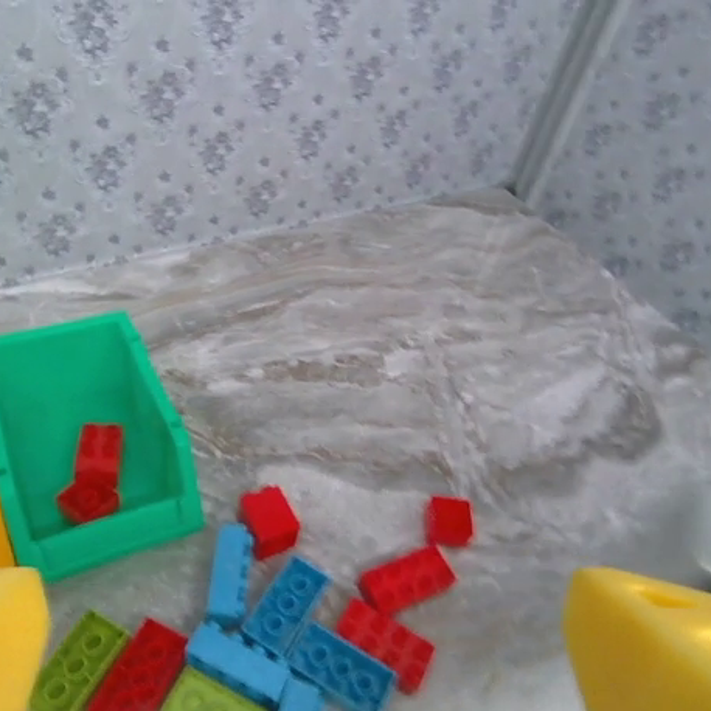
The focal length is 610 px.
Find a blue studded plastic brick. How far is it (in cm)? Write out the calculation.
Position in the image: (351, 679)
Endpoints: (296, 643), (385, 702)
Span in the image = √((385 - 296)² + (702 - 643)²) = 107 px
Real span ≈ 6.5 cm
Distance from the camera = focal length · real span / span in the image = 610 · 6.5 / 107 = 37.1 cm
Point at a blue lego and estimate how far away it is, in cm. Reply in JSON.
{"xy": [298, 710], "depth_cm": 35.1}
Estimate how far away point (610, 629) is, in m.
0.079
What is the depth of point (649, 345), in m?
0.672
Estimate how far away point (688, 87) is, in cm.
68.4
